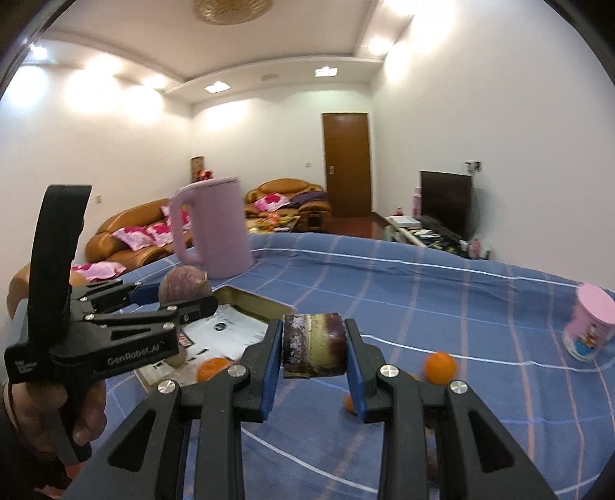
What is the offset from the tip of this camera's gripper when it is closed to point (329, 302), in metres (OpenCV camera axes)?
(0.031, 0.026, 0.253)

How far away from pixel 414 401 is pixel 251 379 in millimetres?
55

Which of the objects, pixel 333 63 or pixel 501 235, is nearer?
pixel 501 235

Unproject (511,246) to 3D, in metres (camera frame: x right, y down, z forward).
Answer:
(1.184, -0.104, 1.009)

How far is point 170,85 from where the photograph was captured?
102.70 inches

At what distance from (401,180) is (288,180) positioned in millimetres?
1994

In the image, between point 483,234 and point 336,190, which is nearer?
point 483,234

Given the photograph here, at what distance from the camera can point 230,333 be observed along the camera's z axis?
0.319m

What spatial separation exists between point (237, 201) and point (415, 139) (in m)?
2.524

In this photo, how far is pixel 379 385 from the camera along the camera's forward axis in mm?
72

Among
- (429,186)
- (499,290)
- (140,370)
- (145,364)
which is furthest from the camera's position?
(429,186)

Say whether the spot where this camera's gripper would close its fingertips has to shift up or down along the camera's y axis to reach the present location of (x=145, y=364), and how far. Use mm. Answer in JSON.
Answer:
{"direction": "down", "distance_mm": 21}

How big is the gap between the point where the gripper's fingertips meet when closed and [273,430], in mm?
130

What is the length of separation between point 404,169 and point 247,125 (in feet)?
9.902

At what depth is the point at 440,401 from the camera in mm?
61

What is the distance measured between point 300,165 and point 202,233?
407.7 centimetres

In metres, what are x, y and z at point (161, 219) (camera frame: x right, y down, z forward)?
(-2.062, -0.625, 2.766)

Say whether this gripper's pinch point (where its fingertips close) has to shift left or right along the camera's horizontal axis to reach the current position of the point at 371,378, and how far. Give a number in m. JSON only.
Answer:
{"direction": "right", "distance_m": 0.020}

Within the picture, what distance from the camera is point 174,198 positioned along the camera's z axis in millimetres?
395

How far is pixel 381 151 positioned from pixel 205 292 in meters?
4.101

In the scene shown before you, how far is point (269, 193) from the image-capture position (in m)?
3.897

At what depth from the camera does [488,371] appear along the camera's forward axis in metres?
0.199

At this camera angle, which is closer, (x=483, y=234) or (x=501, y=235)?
(x=501, y=235)

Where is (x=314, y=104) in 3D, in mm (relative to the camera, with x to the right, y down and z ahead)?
(86, -3010, 3709)

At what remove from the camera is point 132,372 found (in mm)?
226

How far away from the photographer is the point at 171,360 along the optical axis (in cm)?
24.5

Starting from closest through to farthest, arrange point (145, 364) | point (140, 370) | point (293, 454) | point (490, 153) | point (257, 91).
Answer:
point (145, 364), point (293, 454), point (140, 370), point (490, 153), point (257, 91)
